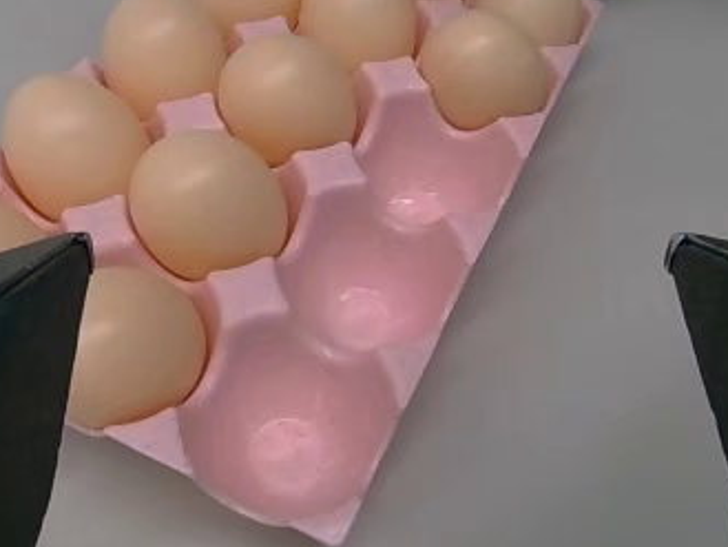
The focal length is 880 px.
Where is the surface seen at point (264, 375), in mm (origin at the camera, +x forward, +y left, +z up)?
(209, 24, -24)

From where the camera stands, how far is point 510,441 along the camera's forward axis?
226 millimetres

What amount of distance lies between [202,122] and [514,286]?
102 mm

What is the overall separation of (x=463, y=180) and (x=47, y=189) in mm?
118

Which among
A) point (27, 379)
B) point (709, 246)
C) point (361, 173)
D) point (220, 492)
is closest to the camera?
point (27, 379)

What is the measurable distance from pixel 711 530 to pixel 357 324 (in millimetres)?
98

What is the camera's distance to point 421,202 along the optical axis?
0.863 ft

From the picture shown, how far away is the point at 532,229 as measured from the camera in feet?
0.90

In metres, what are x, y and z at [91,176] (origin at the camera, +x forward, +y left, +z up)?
(0.223, 0.071, 0.026)

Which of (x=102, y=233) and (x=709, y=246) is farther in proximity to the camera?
(x=102, y=233)

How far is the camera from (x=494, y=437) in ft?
0.74

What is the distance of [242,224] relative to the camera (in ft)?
0.70

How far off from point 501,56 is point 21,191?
0.14 metres

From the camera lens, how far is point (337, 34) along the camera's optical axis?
266 millimetres

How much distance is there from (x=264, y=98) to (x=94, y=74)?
57 mm

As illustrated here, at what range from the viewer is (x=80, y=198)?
22.3 centimetres

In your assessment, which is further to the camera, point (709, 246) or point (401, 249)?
point (401, 249)

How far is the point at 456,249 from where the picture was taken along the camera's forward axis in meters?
0.22

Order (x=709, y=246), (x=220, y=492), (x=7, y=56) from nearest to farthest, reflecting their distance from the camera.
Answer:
1. (x=709, y=246)
2. (x=220, y=492)
3. (x=7, y=56)

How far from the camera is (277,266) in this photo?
8.43 inches

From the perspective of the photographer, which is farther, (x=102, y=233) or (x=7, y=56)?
(x=7, y=56)

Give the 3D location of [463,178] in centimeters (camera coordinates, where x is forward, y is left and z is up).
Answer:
(26.1, -2.9, 2.8)

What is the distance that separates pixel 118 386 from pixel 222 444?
2.9cm
